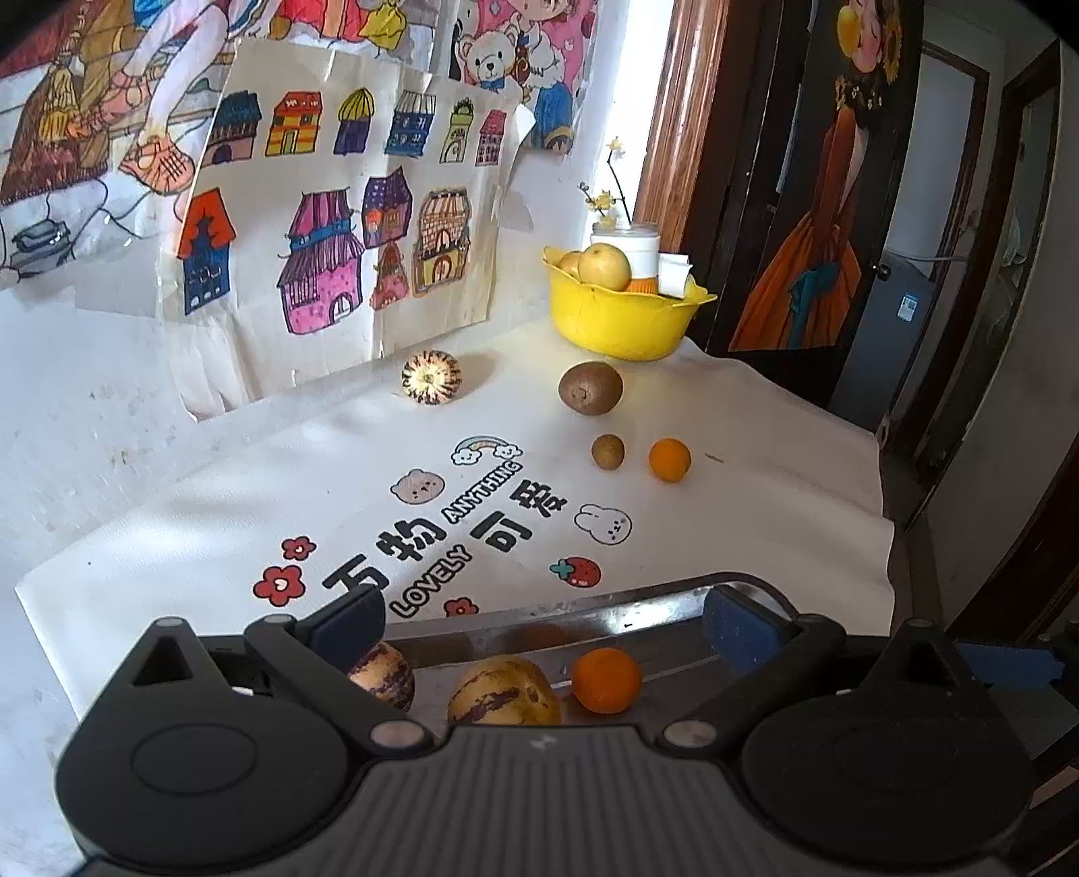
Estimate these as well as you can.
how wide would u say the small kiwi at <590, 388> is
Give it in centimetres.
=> 6.0 cm.
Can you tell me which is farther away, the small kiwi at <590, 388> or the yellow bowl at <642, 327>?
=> The yellow bowl.
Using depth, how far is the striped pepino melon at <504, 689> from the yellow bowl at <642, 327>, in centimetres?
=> 44.6 cm.
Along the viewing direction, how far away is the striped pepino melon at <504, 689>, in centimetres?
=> 18.3 cm.
